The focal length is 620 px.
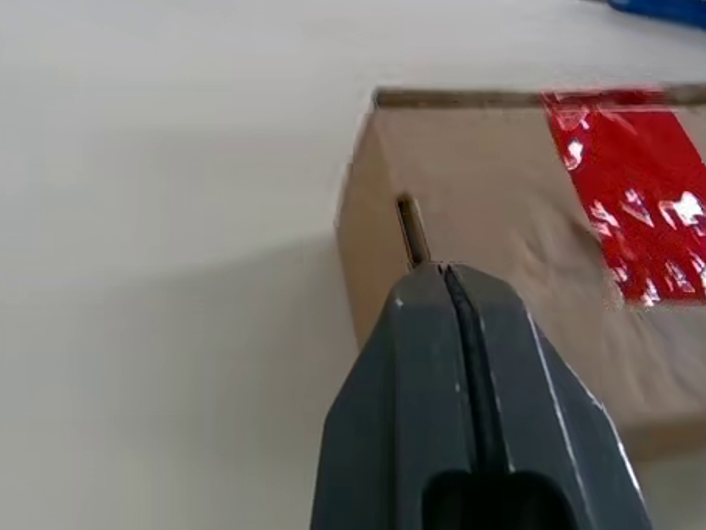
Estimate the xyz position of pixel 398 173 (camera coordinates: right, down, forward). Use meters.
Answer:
(0.010, -0.020, 0.129)

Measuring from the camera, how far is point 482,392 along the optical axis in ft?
0.206

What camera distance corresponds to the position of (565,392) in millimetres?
63

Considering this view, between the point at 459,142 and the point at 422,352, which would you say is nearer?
the point at 422,352

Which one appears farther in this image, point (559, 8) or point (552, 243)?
point (559, 8)

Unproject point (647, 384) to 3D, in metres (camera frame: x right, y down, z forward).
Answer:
(0.055, 0.023, 0.111)

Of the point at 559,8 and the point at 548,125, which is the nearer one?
the point at 548,125

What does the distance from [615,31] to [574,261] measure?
0.204 m

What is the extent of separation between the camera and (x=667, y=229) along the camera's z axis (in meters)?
0.131

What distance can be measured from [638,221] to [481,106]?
47 mm

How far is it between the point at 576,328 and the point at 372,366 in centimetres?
6.1

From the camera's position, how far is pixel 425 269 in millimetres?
86

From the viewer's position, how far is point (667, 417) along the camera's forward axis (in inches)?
4.24

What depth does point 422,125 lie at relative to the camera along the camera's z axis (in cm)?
14.0

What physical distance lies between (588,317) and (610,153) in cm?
4.7

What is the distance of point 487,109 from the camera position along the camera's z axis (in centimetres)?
14.7

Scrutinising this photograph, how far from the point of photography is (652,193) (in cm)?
13.6

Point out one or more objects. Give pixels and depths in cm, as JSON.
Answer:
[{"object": "tape", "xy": [650, 199], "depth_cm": 13.5}]
